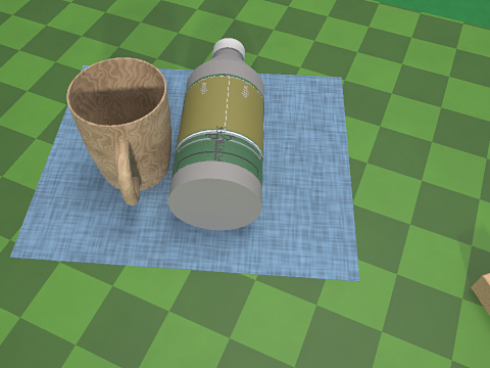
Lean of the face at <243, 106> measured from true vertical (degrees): 60°
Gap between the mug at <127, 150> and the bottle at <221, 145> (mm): 6 millimeters
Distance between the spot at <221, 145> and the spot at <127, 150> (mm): 65 millimeters
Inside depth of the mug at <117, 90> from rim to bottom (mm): 81 millimeters
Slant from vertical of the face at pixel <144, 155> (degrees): 3°
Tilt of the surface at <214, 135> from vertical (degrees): 87°
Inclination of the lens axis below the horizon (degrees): 54°
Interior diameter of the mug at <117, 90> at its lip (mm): 69 millimeters
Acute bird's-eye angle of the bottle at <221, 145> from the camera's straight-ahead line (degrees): 1°
